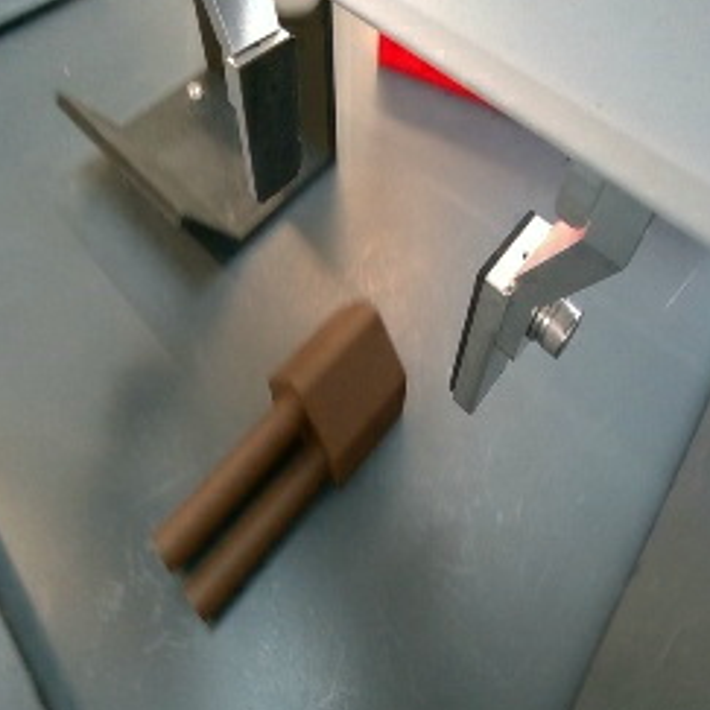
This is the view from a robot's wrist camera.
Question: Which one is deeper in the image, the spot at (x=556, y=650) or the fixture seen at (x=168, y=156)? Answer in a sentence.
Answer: In terms of distance to the camera, between the fixture seen at (x=168, y=156) and the spot at (x=556, y=650) the larger belongs to the fixture seen at (x=168, y=156).

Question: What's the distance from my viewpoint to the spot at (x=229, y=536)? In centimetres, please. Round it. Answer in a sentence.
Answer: The image puts the spot at (x=229, y=536) at a depth of 16cm.

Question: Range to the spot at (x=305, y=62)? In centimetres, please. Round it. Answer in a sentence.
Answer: Along the camera's viewing axis, the spot at (x=305, y=62) is 24cm out.

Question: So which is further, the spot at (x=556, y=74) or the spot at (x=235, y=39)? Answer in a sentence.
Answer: For the spot at (x=556, y=74) versus the spot at (x=235, y=39), the deeper object is the spot at (x=235, y=39).

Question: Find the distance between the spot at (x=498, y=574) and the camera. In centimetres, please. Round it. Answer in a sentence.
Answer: From the viewpoint of this photo, the spot at (x=498, y=574) is 17cm away.

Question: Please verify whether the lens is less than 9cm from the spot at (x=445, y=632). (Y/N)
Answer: N.

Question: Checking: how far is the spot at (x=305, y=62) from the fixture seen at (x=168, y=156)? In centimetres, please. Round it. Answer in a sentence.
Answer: The direct distance between the spot at (x=305, y=62) and the fixture seen at (x=168, y=156) works out to 9cm.

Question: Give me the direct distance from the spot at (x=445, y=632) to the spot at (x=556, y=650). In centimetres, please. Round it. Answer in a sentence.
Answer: The distance separating the spot at (x=445, y=632) and the spot at (x=556, y=650) is roughly 4cm.

